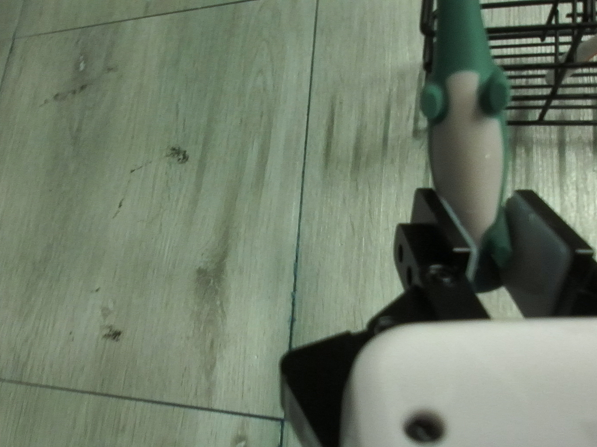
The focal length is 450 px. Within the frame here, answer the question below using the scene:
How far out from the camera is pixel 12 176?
388mm

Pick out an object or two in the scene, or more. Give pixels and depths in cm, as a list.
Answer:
- toothbrush (468, 157): 14.2 cm

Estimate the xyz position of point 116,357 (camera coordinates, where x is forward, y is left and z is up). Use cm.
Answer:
(31.4, 12.8, -9.5)

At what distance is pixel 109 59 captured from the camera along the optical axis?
39.0cm

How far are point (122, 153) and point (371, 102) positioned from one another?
0.201 m

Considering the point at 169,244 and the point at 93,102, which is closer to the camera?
the point at 169,244

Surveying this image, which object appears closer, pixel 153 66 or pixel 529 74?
pixel 529 74

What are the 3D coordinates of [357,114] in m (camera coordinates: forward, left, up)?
(0.308, -0.040, 0.075)

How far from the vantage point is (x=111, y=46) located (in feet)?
1.293

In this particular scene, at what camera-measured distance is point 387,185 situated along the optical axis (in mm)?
288

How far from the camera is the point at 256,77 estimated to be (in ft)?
1.115

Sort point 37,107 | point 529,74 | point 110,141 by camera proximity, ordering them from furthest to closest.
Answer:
point 37,107
point 110,141
point 529,74

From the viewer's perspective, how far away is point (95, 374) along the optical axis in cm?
31.5

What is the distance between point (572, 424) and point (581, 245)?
0.069m

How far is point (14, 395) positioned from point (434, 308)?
348 millimetres

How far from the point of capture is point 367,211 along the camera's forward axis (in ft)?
0.945

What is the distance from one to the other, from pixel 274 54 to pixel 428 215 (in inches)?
9.52

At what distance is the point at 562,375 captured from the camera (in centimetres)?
7.2
